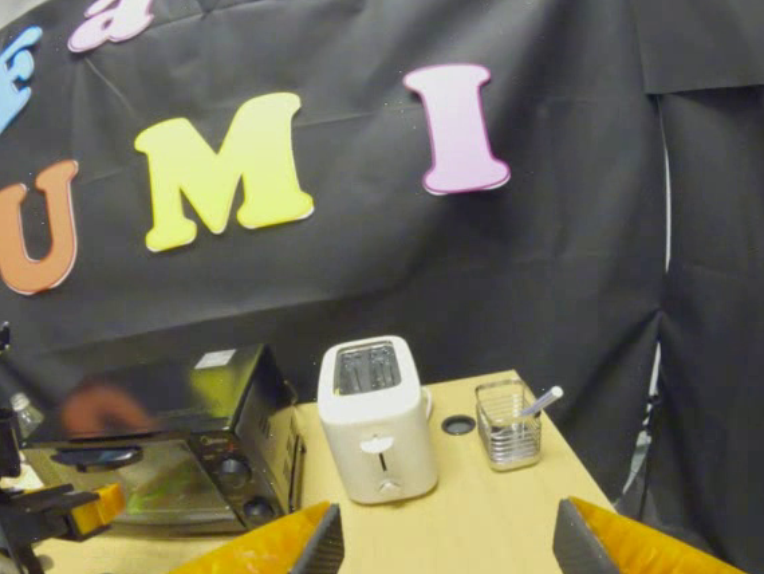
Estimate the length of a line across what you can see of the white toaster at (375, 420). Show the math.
Physical size ≈ 11.1 cm
Opposite edges: (325, 428), (429, 412)
Size in the image = √((429 − 325)² + (428 − 412)²) = 105 px
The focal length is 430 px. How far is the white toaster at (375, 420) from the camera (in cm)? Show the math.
Distance from the camera = focal length × physical size ÷ size in the image = 430 × 11.1 ÷ 105 = 45.5 cm
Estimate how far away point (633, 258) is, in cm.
85.0
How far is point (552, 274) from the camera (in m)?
0.84
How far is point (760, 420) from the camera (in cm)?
64.1
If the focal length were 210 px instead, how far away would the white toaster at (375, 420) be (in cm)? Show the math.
Distance from the camera = focal length × physical size ÷ size in the image = 210 × 11.1 ÷ 105 = 22.2 cm
